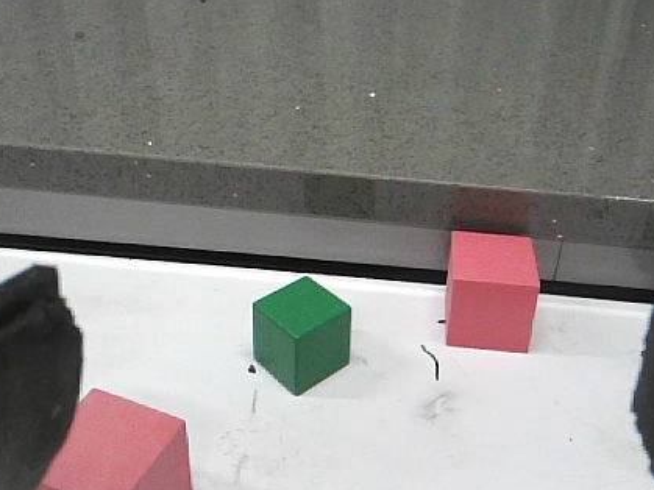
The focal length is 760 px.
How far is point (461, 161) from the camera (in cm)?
60.0
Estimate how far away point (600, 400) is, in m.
0.51
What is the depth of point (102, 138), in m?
0.60
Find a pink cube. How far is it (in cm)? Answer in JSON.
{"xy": [116, 478], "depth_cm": 36.8}
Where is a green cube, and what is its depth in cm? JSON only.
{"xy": [302, 333], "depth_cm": 48.2}
